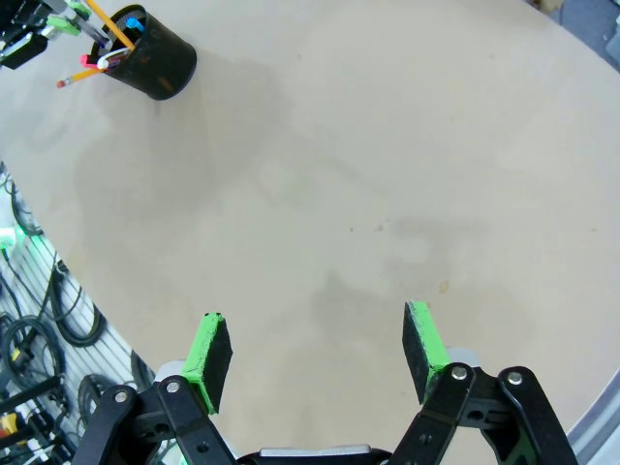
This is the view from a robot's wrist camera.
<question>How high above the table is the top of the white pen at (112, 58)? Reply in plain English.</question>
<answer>The top of the white pen at (112, 58) is 0.118 m above the table.</answer>
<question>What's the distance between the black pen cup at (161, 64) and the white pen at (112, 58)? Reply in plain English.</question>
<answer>A string stretched from the black pen cup at (161, 64) to the white pen at (112, 58) would measure 0.060 m.</answer>
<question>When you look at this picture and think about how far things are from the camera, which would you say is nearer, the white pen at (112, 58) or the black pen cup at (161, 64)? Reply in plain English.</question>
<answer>The white pen at (112, 58) and the black pen cup at (161, 64) differ in depth, and the closer of them is the white pen.</answer>
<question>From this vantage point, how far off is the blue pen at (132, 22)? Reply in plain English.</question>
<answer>Looking through the camera, the blue pen at (132, 22) is about 0.284 m away.</answer>
